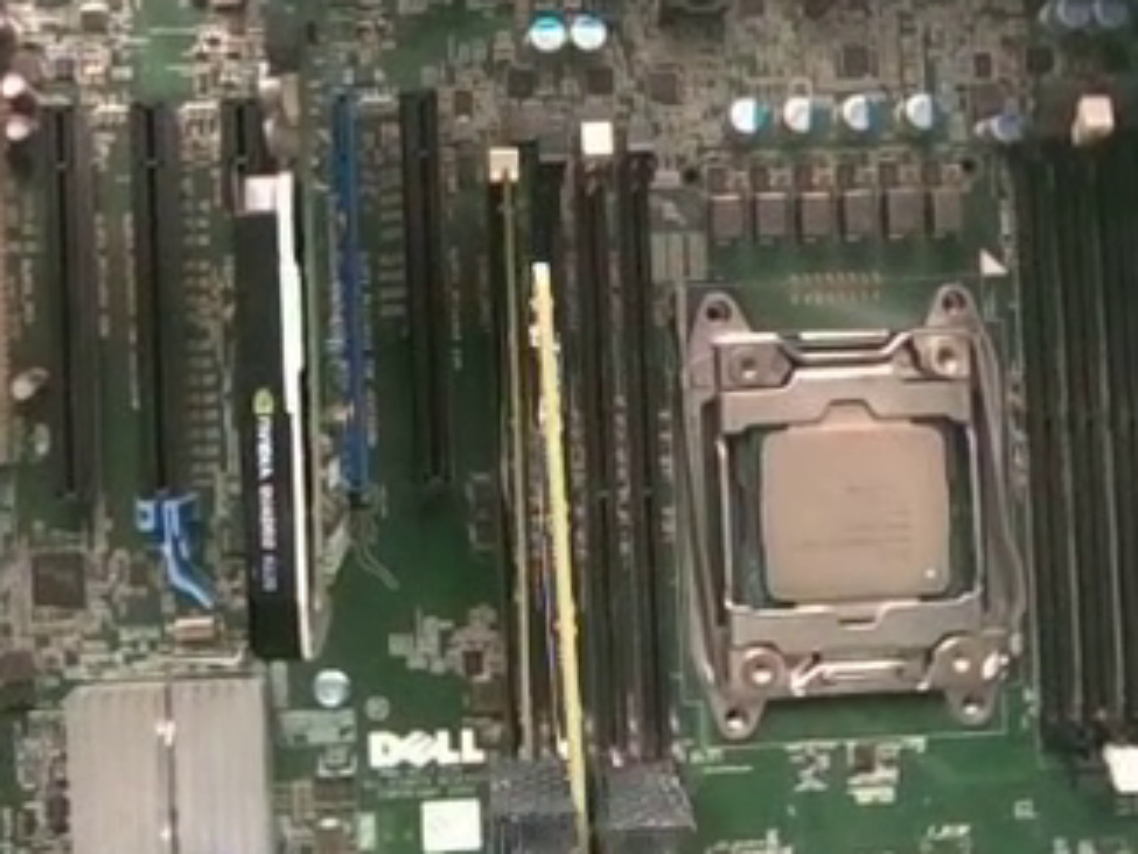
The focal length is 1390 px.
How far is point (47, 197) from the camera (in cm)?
31.1
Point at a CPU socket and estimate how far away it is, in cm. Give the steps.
Pixel: (856, 558)
Opposite edges: (842, 333), (862, 693)
Apparent span = sqrt((862 - 842)^2 + (693 - 333)^2) = 361 px
Real span ≈ 8.3 cm
Depth = focal length * real span / apparent span = 1390 * 8.3 / 361 = 32.0 cm
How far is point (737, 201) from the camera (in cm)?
32.0
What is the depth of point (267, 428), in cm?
25.1
